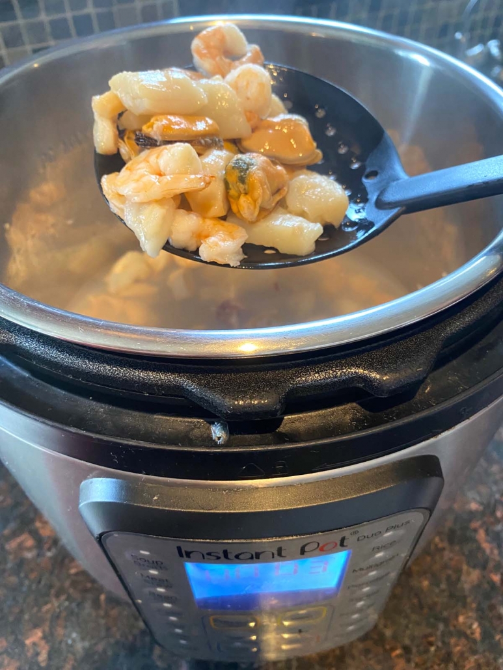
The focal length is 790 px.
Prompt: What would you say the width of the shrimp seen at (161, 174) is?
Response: approximately 21 mm

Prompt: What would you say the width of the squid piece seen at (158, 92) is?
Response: approximately 19 mm

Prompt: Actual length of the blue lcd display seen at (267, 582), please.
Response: approximately 61 mm

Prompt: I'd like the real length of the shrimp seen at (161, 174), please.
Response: approximately 42 mm

